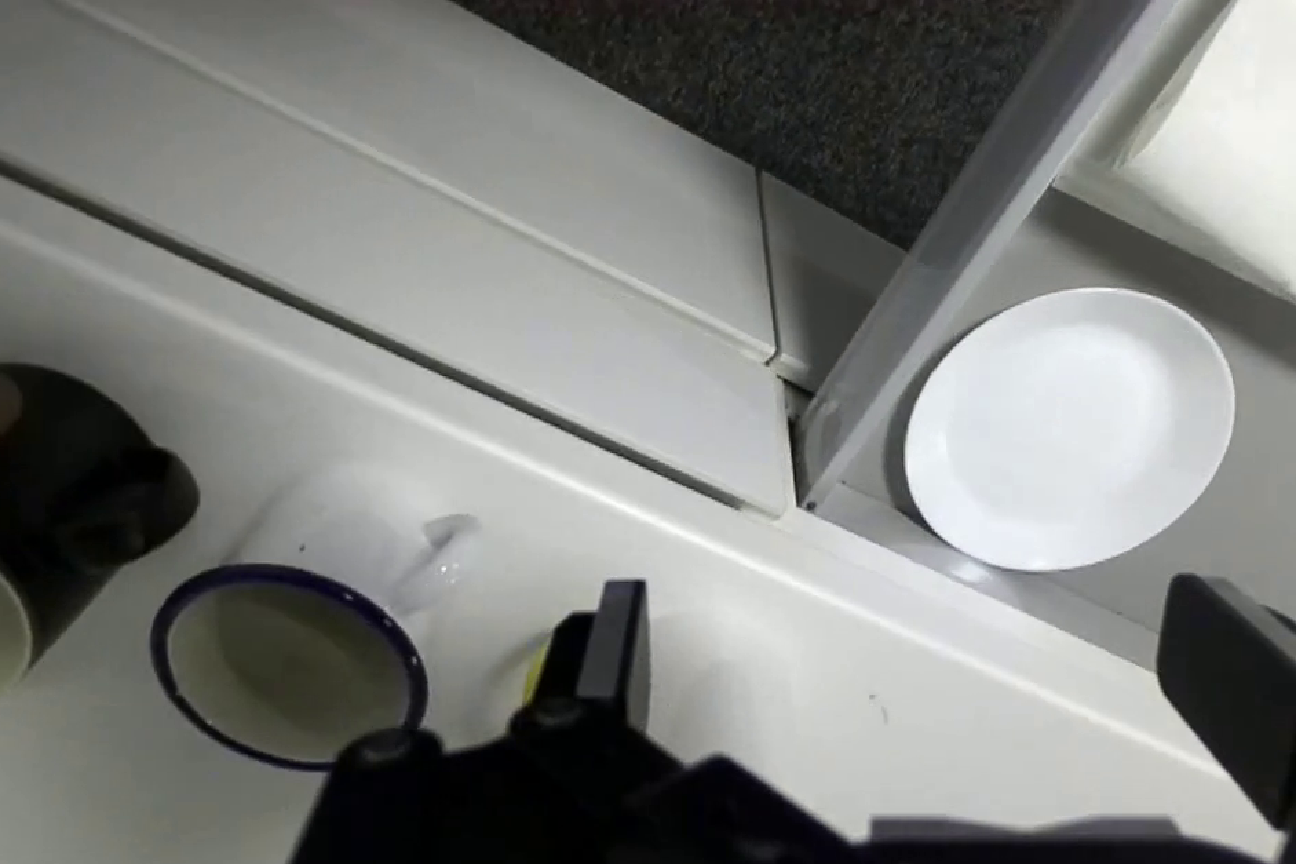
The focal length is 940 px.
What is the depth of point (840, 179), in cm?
117.6
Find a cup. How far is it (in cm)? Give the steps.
Position in the image: (281, 642)
Opposite edges: (259, 760), (356, 464)
Size in the image = sqrt((356 - 259)^2 + (760 - 464)^2) = 311 px
Actual size ≈ 11.3 cm
Distance = focal length * actual size / size in the image = 940 * 11.3 / 311 = 34.2 cm
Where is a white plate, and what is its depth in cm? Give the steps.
Position in the image: (1072, 422)
Opposite edges: (910, 482), (1230, 375)
Size in the image = sqrt((1230 - 910)^2 + (482 - 375)^2) = 337 px
Actual size ≈ 18.8 cm
Distance = focal length * actual size / size in the image = 940 * 18.8 / 337 = 52.4 cm
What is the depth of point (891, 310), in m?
0.522
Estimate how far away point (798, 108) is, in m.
1.134
